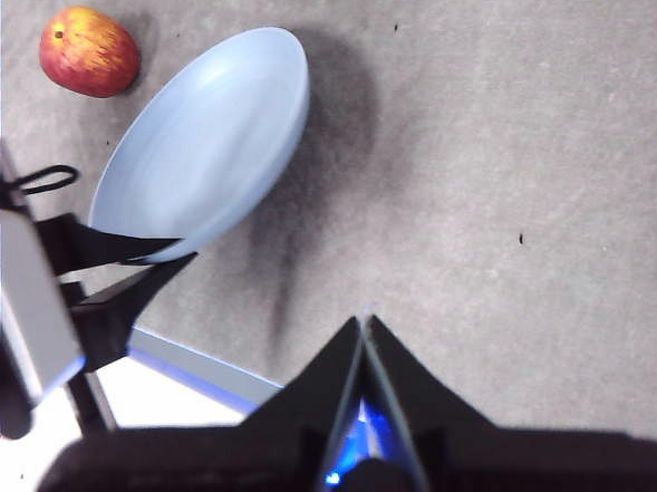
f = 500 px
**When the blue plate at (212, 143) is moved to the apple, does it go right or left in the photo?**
left

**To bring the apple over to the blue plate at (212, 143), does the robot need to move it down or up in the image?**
down

